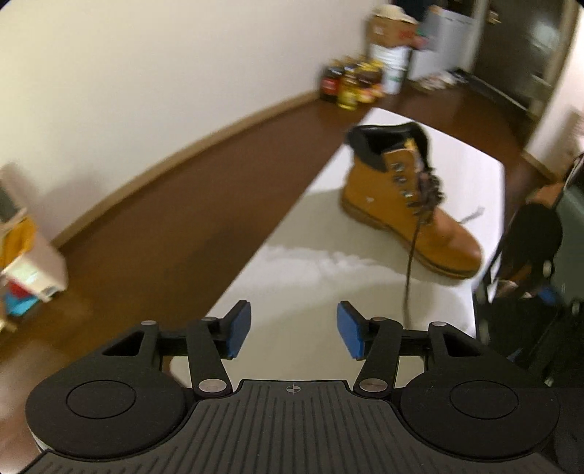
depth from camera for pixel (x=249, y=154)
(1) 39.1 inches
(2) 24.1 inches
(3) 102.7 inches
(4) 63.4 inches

4

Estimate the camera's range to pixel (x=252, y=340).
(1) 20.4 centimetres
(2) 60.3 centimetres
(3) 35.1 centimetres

3

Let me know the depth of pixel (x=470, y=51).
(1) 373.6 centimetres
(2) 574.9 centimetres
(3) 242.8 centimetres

3

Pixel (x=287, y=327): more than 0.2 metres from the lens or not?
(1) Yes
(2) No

1

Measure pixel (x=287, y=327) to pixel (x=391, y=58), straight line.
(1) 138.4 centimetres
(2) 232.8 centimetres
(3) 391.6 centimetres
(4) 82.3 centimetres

2

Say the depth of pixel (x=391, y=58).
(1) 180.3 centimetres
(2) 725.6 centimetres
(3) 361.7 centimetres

1

